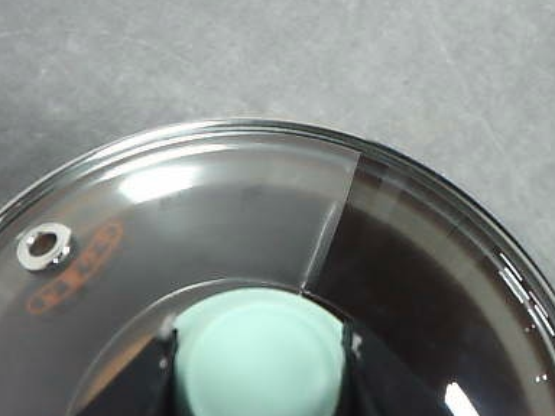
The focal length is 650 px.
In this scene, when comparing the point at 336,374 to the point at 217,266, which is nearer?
the point at 336,374

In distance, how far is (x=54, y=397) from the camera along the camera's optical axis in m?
0.15

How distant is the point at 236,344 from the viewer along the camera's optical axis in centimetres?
10.8

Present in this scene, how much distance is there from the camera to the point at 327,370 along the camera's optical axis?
10.6 cm

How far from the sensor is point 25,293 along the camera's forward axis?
158 mm

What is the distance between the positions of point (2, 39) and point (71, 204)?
233 millimetres

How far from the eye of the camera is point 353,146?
17.9 centimetres

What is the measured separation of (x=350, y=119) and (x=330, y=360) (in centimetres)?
26.5

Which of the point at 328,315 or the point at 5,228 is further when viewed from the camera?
the point at 5,228

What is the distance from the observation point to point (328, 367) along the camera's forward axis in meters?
0.11

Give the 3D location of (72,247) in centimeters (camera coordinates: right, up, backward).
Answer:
(-5.1, -1.0, -16.4)

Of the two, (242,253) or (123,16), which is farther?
(123,16)

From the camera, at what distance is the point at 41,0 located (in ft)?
1.22

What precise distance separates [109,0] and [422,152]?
0.655ft

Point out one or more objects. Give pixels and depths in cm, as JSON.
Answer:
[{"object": "lid", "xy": [151, 234], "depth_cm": 16.9}]

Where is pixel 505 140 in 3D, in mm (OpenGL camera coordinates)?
(125, 37, -363)

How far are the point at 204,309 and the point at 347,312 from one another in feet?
0.20

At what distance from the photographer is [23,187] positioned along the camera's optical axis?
32.1 centimetres
